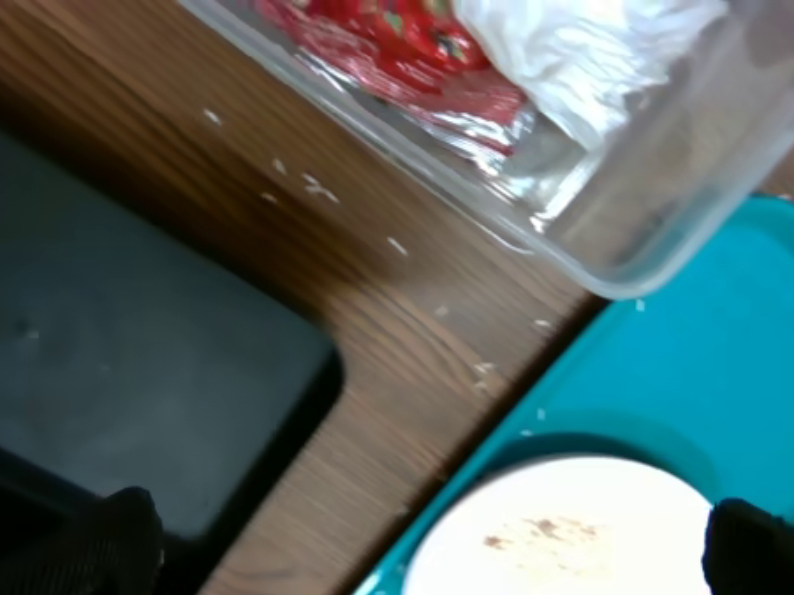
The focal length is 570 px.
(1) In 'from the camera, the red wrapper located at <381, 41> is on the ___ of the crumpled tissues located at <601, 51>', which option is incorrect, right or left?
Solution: right
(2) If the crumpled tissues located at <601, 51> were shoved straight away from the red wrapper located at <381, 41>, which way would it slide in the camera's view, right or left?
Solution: right
